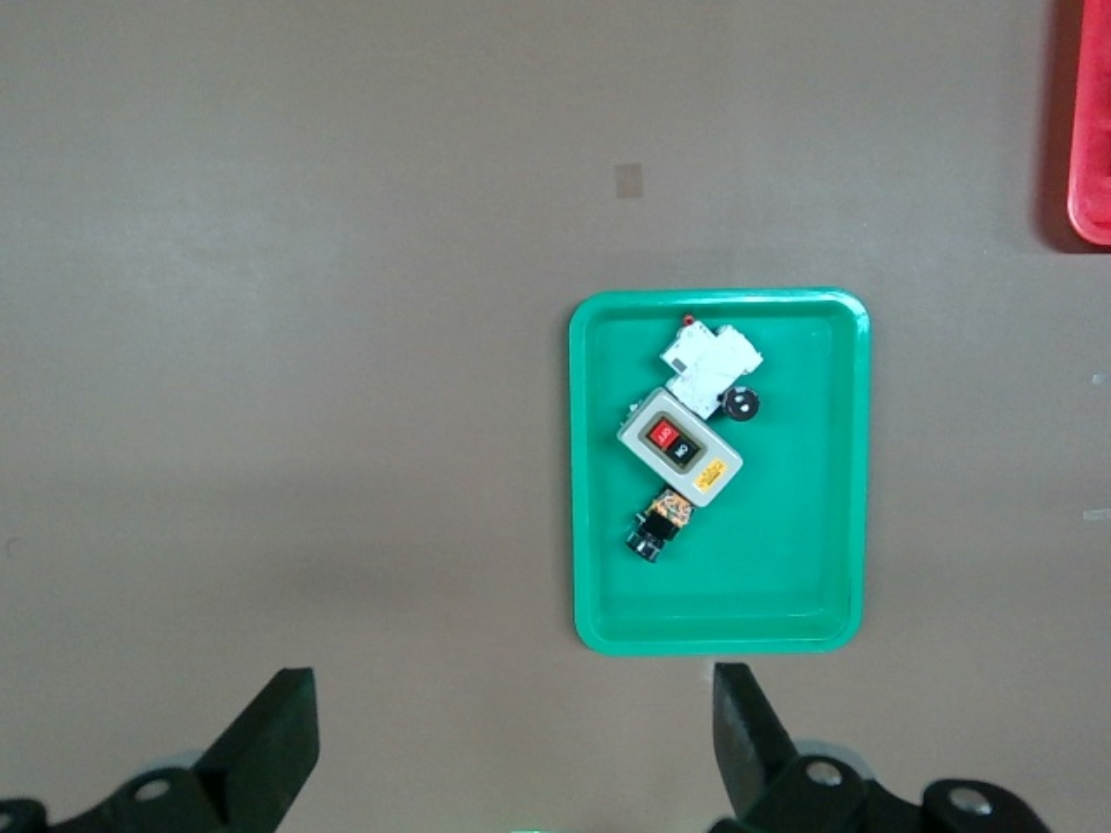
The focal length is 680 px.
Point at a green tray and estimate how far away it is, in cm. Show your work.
Location: (761, 577)
Edges: (718, 290), (723, 651)
Apparent span = √((723 - 718)² + (651 - 290)²) = 361 px
Actual span ≈ 32.7 cm
Depth = focal length × actual span / apparent span = 680 × 32.7 / 361 = 61.6 cm
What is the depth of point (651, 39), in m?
0.58
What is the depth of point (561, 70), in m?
0.58
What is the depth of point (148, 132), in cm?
59.2
